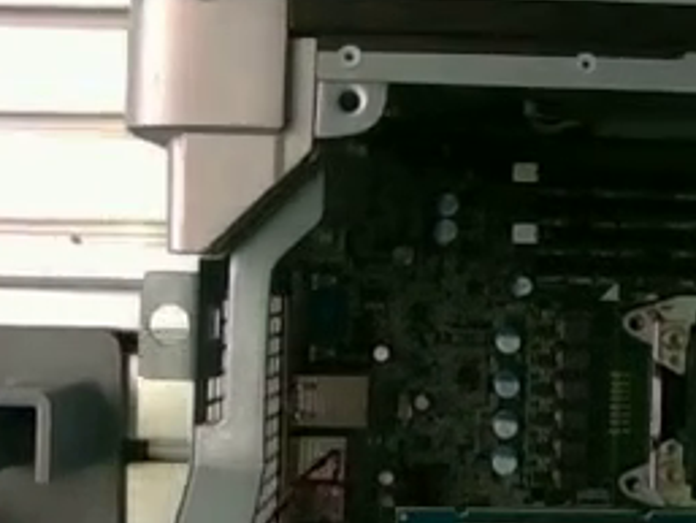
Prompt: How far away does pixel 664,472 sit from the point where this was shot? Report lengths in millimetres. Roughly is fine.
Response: about 360 mm

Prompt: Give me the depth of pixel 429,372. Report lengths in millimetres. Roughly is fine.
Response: about 374 mm

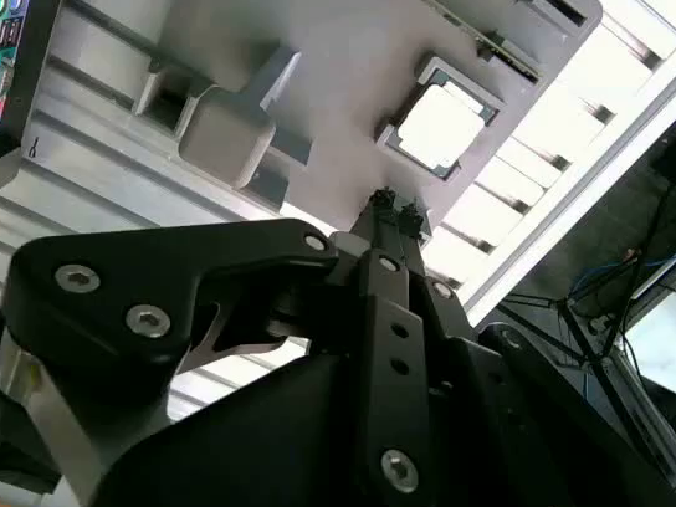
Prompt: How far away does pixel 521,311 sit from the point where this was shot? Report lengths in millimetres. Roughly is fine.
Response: about 1354 mm

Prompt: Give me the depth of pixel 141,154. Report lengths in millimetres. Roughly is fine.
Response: about 346 mm

